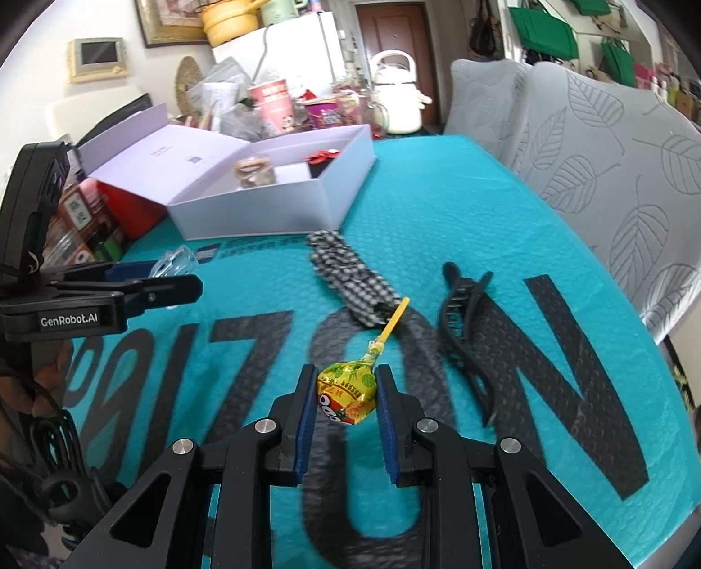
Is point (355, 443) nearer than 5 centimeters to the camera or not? no
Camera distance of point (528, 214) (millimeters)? 232 millimeters
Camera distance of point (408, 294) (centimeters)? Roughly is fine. 19 centimeters
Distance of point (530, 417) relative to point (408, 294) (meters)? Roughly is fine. 0.12 meters
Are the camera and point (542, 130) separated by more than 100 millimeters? yes
